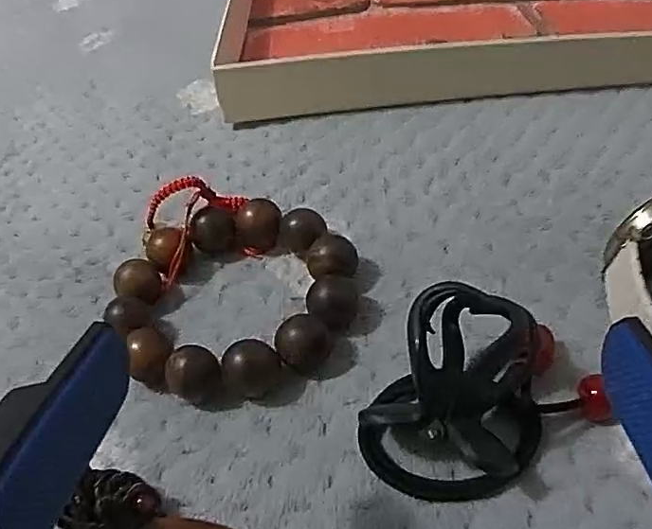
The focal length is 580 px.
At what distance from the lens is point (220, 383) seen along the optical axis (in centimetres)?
19.3

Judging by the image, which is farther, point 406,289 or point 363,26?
point 363,26

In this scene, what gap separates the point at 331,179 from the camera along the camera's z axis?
268mm

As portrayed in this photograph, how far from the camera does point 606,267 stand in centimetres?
19.6

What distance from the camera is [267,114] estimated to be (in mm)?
305

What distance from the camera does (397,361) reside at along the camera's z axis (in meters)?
0.20

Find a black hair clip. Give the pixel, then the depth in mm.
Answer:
(458, 396), 151 mm

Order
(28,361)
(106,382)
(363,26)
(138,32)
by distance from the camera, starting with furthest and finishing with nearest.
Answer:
(138,32)
(363,26)
(28,361)
(106,382)

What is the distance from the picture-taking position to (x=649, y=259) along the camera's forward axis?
0.19m

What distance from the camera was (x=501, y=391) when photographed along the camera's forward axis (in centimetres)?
16.3

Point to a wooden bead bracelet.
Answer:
(235, 296)

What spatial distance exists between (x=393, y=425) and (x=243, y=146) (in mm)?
173

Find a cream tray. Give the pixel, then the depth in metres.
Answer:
[486, 79], 0.293 metres

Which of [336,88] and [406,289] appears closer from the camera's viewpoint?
[406,289]

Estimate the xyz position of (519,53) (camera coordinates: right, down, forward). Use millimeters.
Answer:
(102, -109, 282)

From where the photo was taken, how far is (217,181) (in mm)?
277

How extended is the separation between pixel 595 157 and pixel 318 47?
19.4 cm

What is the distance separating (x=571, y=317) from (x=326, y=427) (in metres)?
0.09

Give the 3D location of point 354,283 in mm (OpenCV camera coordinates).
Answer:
(11, 7, 223)

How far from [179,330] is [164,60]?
239 millimetres
